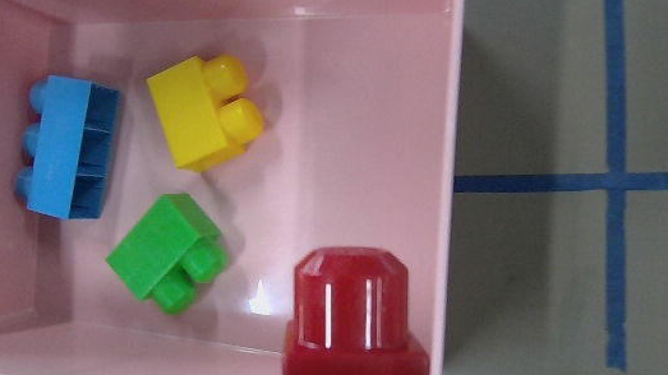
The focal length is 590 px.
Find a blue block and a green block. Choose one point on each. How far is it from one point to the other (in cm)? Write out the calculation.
Blue block: pixel (69, 144), depth: about 40.2 cm
Green block: pixel (169, 253), depth: about 37.8 cm
Gap in the image plane: about 10.3 cm
Depth gap = 40.2 - 37.8 = 2.4 cm
Straight-line distance = sqrt(gap in the image plane^2 + depth gap^2) = sqrt(10.3^2 + 2.4^2) = 10.6 cm
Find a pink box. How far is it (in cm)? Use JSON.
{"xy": [340, 17], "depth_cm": 37.8}
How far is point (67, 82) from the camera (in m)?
0.403
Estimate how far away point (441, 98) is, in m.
0.357
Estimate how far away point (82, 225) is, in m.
0.438
